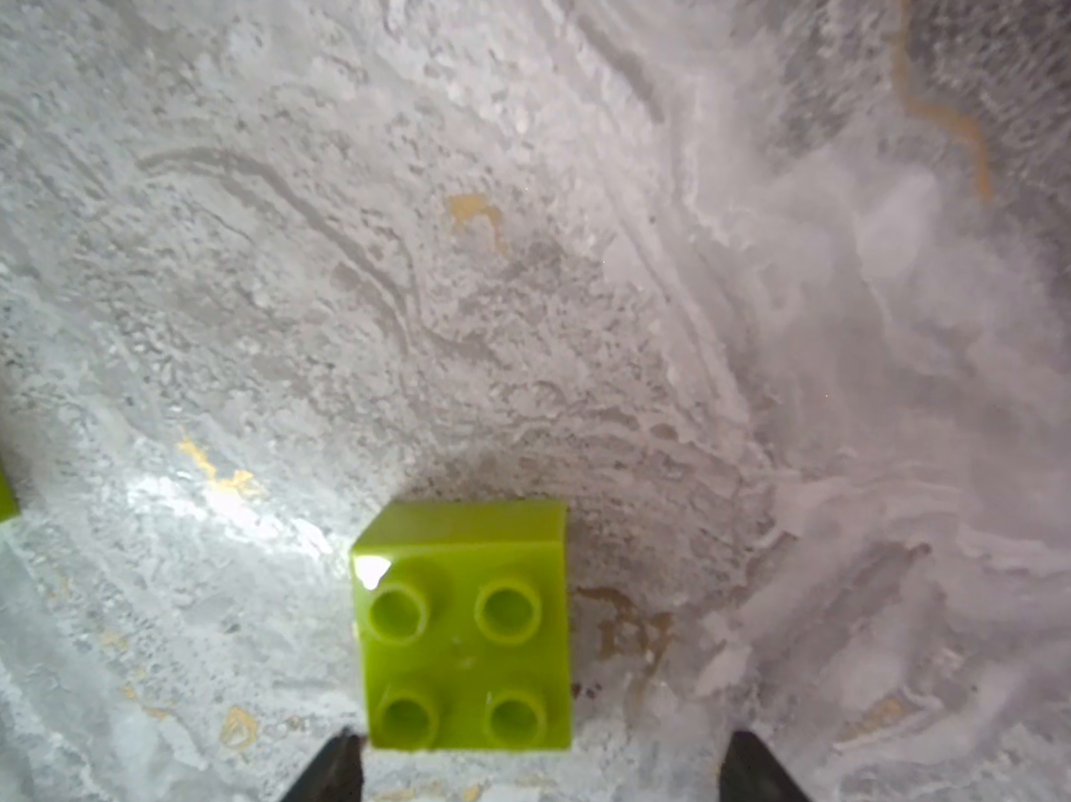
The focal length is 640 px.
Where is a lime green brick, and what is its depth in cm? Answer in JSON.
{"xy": [463, 629], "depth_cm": 9.4}
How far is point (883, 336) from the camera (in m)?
0.102
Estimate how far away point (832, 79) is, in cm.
9.6
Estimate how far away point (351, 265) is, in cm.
10.6
